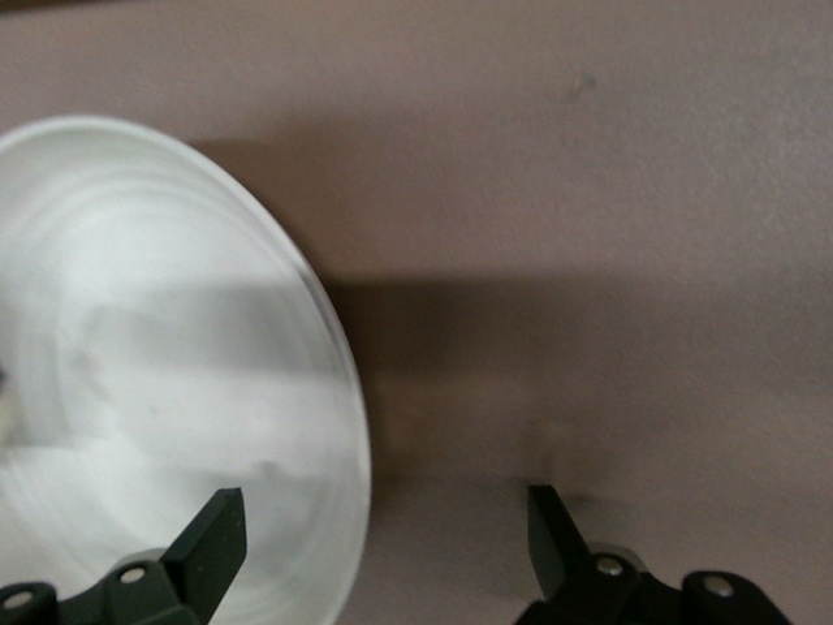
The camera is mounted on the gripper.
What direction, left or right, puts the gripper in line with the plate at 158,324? left
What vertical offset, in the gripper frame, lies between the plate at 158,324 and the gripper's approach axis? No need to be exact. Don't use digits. up: five centimetres
